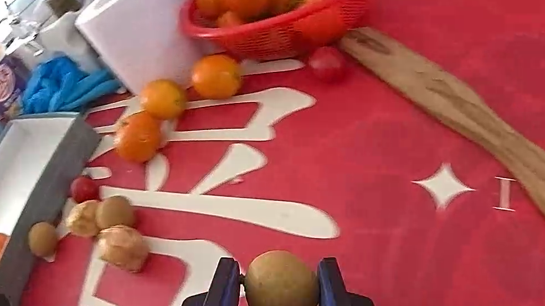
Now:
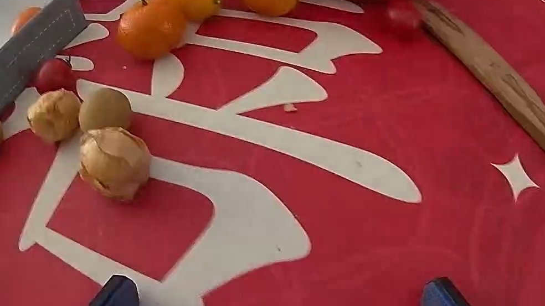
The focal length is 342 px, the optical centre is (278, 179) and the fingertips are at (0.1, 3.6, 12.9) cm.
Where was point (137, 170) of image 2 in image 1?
[132, 252]
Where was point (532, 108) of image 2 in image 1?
[461, 106]
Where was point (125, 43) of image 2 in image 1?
[121, 154]
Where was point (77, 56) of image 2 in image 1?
[98, 166]
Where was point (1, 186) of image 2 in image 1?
[63, 272]
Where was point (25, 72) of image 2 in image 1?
[65, 186]
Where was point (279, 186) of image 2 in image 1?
[229, 245]
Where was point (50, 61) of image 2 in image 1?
[78, 176]
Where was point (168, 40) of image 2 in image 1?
[149, 144]
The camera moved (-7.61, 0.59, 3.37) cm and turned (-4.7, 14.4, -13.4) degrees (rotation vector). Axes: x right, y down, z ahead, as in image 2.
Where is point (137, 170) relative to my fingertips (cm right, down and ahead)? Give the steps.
In image 1: (132, 252)
Lens distortion: too large to triangulate
Depth by eye: about 12.2 cm
Right of the camera: about -5.3 cm
Down from the camera: about -0.3 cm
Offset = (right, down, depth) - fingertips = (-5.3, -0.3, 12.2) - (0.1, 3.6, 12.9) = (-5.4, -3.9, -0.7) cm
Between the fingers? no
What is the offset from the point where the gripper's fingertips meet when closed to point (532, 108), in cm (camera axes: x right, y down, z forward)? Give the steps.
In image 1: (461, 106)
Lens distortion: too large to triangulate
Depth by eye: about 14.9 cm
Right of the camera: about 14.2 cm
Down from the camera: about -4.0 cm
Offset = (right, down, depth) - fingertips = (14.2, -4.0, 14.9) - (0.1, 3.6, 12.9) = (14.1, -7.6, 2.0) cm
Between the fingers? no
